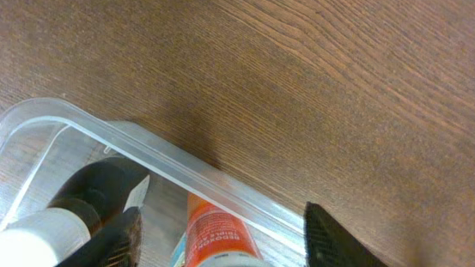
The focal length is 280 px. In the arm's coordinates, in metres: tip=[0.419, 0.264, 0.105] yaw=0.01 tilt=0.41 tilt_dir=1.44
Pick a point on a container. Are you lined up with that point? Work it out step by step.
Container: at (49, 138)
Going straight down, the gripper lands at: (203, 163)
Gap right in the picture ≈ -0.113 m
Gap up in the picture ≈ 0.018 m
Picture right, in the arm's axes = (cos(yaw), sin(yaw)) = (cos(0.01), sin(0.01)) = (1.000, 0.010)
Picture up, in the arm's axes = (-sin(yaw), cos(yaw)) = (-0.010, 1.000)
Move = gap right × picture right + gap up × picture up = -0.113 × (1.000, 0.010) + 0.018 × (-0.010, 1.000) = (-0.113, 0.017) m
New position = tip + move = (0.419, 0.264) + (-0.113, 0.017) = (0.306, 0.281) m
Distance to move = √((-0.113)² + 0.017²) = 0.114 m
Lined up (within 0.02 m)? 0.114 ≥ 0.02, so no
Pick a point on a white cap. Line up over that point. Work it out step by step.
White cap: at (24, 250)
Going straight down, the gripper lands at: (203, 163)
Gap right in the picture ≈ -0.061 m
Gap up in the picture ≈ -0.007 m
Picture right, in the arm's axes = (cos(yaw), sin(yaw)) = (cos(0.01), sin(0.01)) = (1.000, 0.010)
Picture up, in the arm's axes = (-sin(yaw), cos(yaw)) = (-0.010, 1.000)
Move = gap right × picture right + gap up × picture up = -0.061 × (1.000, 0.010) + (-0.007) × (-0.010, 1.000) = (-0.061, -0.008) m
New position = tip + move = (0.419, 0.264) + (-0.061, -0.008) = (0.358, 0.256) m
Distance to move = √((-0.061)² + (-0.008)²) = 0.062 m
Already lined up (within 0.02 m)? 0.062 ≥ 0.02, so no
